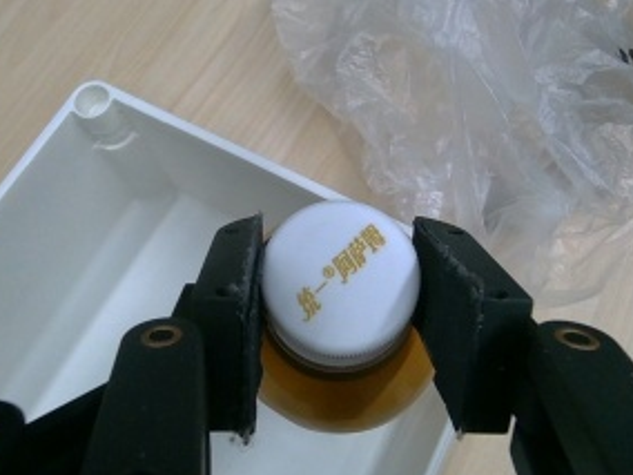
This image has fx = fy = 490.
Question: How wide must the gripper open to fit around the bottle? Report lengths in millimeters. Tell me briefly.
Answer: To grasp the bottle, the gripper must open about 26 millimeters.

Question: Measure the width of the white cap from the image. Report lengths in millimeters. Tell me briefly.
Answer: Width-wise, the white cap comes in at 29 millimeters.

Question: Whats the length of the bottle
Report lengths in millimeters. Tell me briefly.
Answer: The longest measurement of the bottle is around 46 millimeters.

